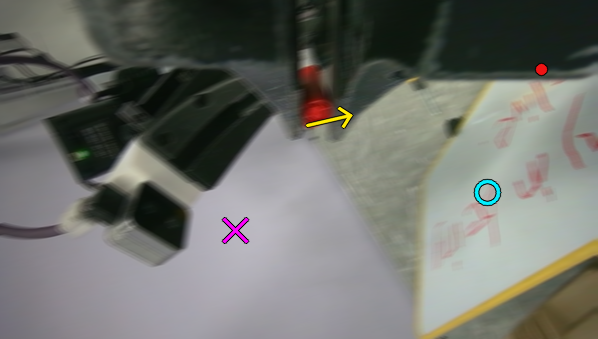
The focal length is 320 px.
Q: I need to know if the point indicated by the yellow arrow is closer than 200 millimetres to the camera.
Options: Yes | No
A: Yes
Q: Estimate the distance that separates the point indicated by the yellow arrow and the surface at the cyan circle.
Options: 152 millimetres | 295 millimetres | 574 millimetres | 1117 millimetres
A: 295 millimetres
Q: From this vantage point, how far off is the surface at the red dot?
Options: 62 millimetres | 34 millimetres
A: 34 millimetres
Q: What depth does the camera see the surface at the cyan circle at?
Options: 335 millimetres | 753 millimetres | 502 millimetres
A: 335 millimetres
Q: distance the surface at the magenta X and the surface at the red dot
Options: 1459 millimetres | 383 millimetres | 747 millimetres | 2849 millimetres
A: 747 millimetres
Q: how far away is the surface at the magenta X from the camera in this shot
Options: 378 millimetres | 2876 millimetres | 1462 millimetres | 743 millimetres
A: 743 millimetres
